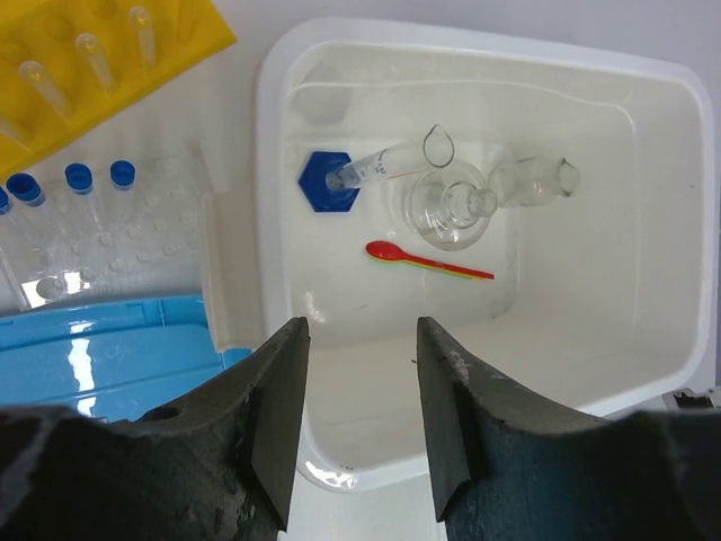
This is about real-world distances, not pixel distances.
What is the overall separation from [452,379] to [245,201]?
0.515 ft

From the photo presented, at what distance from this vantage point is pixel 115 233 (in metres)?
0.323

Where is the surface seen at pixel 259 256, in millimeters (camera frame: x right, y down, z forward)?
(-48, -6, 195)

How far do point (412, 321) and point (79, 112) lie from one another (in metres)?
0.319

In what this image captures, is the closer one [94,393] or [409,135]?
[94,393]

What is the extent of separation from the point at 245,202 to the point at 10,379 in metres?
0.228

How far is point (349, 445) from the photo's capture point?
242 millimetres

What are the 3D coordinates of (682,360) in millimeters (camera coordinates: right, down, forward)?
(237, 68, 327)

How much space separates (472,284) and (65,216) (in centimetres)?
35.9

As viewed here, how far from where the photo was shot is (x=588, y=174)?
0.391 metres

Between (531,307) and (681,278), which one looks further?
(531,307)

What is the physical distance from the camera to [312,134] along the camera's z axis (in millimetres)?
374

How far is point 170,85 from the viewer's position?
332 millimetres

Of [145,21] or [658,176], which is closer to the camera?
[145,21]

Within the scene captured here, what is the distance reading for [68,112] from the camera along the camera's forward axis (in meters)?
0.295

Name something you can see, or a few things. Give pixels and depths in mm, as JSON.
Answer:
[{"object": "yellow rack", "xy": [103, 58], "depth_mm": 250}, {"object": "red spoon", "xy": [419, 257], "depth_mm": 427}, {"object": "blue-based cylinder", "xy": [329, 182], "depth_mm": 372}]

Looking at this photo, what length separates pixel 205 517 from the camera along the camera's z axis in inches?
2.38

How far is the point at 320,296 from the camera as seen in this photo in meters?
0.389
